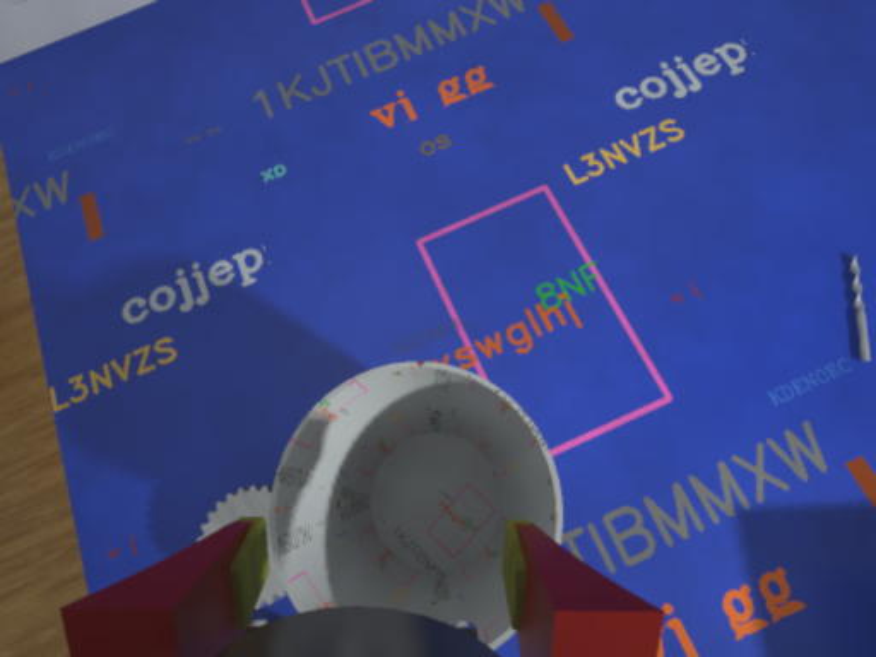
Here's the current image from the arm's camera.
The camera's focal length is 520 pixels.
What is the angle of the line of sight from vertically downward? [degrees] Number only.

18

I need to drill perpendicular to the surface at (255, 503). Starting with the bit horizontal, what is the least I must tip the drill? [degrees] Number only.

90

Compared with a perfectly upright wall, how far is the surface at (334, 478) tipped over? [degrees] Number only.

10

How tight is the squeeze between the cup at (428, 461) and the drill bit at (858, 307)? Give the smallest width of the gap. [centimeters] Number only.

17.7

